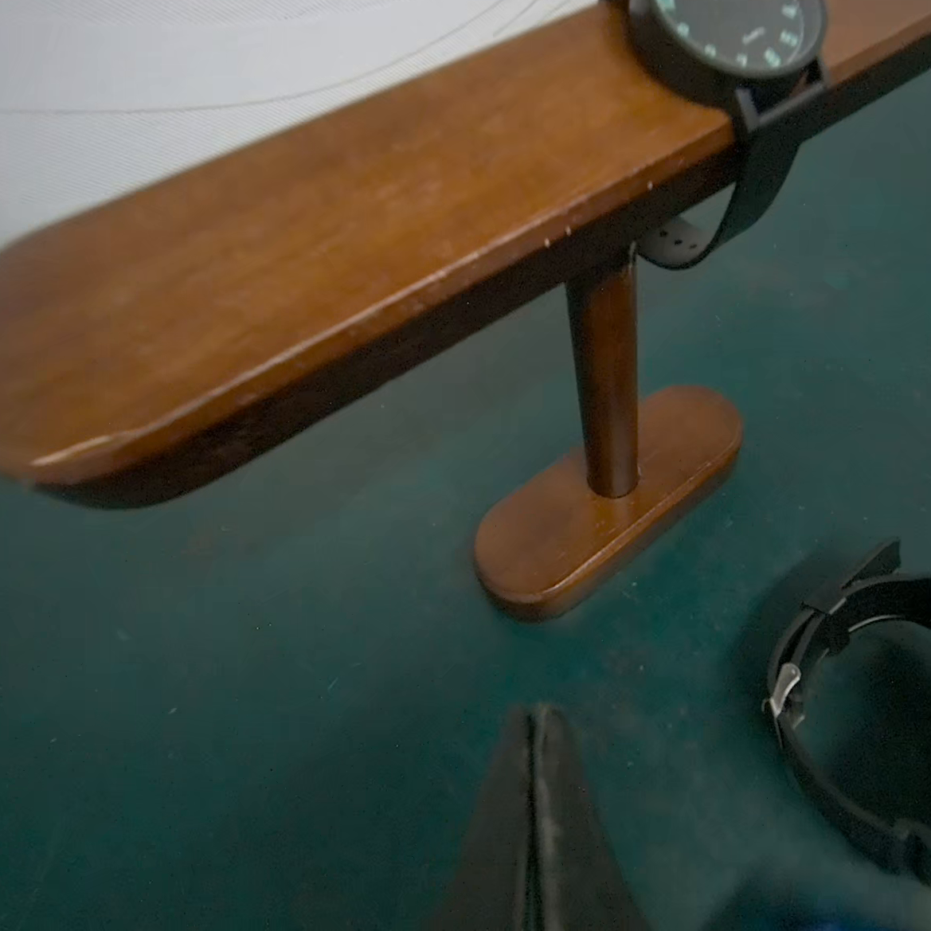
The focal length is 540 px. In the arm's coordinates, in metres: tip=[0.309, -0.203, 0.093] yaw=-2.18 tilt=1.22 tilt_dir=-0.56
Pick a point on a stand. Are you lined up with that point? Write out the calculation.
Stand: pixel (357, 224)
Where the gripper would land if it went straight down: (573, 825)
Offset right in the picture ≈ -0.020 m
Offset up in the picture ≈ 0.057 m
Picture right, in the arm's axes = (cos(yaw), sin(yaw)) = (cos(-2.18), sin(-2.18)) = (-0.572, -0.820)
Picture up, in the arm's axes = (-sin(yaw), cos(yaw)) = (0.820, -0.572)
Move = offset right × picture right + offset up × picture up = -0.020 × (-0.572, -0.820) + 0.057 × (0.820, -0.572) = (0.058, -0.016) m
Target = tip + move = (0.309, -0.203) + (0.058, -0.016) = (0.367, -0.219) m
Length of the move = √(0.058² + (-0.016)²) = 0.060 m
Lined up (within 0.02 m)? 0.060 ≥ 0.02, so no
